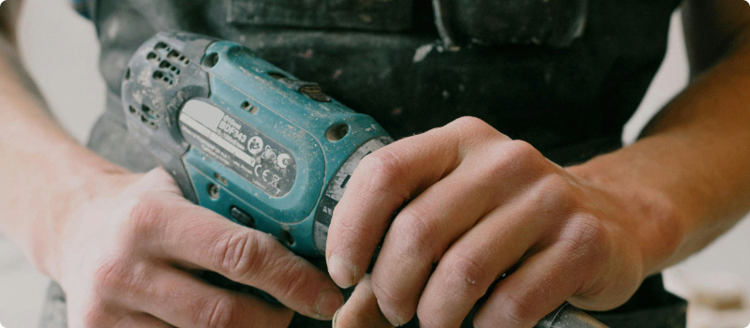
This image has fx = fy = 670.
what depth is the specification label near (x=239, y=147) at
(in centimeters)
32.5 centimeters

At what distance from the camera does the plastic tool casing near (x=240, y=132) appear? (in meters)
0.326 meters

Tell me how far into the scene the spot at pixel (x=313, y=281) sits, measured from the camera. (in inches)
12.3 inches

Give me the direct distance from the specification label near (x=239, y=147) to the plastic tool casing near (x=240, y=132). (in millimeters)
7 millimeters

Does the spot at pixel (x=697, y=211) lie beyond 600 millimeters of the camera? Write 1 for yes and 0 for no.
0

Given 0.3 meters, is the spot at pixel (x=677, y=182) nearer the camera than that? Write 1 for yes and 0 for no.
0

